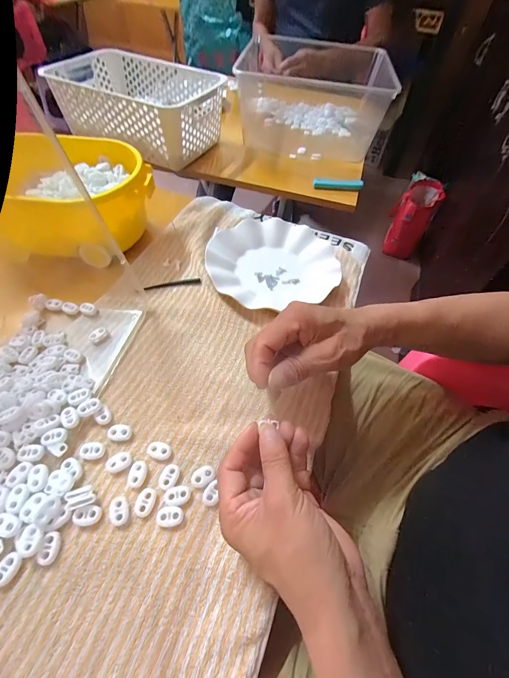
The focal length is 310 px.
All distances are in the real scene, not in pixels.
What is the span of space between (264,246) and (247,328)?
6.36 inches

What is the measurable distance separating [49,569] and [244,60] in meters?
1.202

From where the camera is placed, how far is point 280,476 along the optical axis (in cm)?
22.1

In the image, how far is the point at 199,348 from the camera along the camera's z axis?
368mm

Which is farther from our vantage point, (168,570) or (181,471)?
(181,471)

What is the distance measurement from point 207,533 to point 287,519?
9.9 centimetres

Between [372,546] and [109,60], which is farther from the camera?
[109,60]

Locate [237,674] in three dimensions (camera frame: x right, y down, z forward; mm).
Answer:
(-12, 234, 215)

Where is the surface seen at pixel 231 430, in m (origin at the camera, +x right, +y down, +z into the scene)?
(-0.024, 0.093, 0.311)

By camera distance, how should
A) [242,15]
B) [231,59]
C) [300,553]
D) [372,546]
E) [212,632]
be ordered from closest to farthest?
[300,553] < [212,632] < [372,546] < [231,59] < [242,15]

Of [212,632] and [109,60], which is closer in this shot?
[212,632]

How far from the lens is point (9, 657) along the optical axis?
0.214 meters

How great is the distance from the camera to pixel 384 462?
0.368 m

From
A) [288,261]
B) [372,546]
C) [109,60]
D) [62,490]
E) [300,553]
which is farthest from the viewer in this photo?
[109,60]

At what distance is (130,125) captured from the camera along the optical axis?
1.848ft

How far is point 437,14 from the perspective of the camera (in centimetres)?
128.6

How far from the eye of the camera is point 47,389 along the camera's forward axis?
0.314 m

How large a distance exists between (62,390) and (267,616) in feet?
0.892

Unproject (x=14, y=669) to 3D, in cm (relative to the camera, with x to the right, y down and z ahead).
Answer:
(-16.5, 22.7, 21.1)

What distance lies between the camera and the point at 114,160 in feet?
1.500

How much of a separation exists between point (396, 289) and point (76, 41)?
2331 millimetres

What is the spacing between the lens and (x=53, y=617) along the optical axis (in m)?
0.227

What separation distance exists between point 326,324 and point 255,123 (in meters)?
0.720
